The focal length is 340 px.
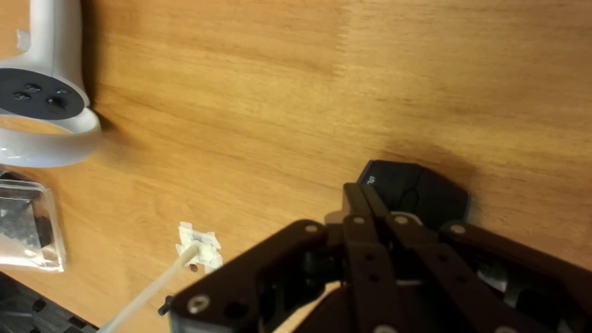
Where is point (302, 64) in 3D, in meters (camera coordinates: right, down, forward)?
(0.003, -0.060, 0.197)

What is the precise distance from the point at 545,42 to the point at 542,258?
98mm

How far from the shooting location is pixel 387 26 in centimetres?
17.1

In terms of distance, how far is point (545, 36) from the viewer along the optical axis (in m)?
0.147

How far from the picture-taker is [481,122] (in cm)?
16.8

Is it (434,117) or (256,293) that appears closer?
(256,293)

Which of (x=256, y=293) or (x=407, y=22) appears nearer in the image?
(x=256, y=293)

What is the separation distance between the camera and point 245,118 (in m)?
0.225

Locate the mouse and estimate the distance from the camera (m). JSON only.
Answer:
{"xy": [425, 194], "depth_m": 0.170}

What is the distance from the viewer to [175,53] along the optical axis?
23.2 cm

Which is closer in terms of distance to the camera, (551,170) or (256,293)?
(256,293)

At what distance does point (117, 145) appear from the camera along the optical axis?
0.945ft

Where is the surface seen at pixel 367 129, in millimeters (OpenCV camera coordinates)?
(40, -22, 193)

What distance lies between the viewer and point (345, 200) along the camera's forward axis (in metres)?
0.157

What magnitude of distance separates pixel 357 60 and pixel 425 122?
0.161 feet

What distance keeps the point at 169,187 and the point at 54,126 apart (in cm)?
12.0

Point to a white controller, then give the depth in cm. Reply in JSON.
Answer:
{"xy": [41, 153], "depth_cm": 22.3}

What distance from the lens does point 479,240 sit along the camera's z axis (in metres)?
0.113

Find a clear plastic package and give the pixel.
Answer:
[56,231]

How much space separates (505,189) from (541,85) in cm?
5.3
